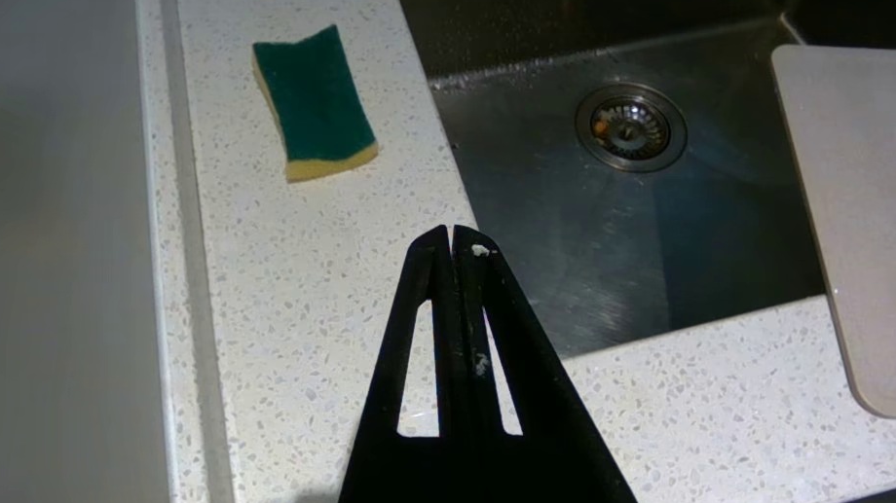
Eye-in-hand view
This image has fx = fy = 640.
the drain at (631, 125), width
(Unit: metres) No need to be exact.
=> approx. 0.12 metres
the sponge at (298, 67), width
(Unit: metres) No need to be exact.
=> approx. 0.05 metres
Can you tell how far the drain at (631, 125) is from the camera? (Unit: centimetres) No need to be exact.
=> approx. 68 centimetres
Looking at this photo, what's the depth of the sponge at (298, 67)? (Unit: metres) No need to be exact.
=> approx. 0.39 metres
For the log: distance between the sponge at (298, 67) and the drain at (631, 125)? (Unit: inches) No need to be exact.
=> approx. 17 inches
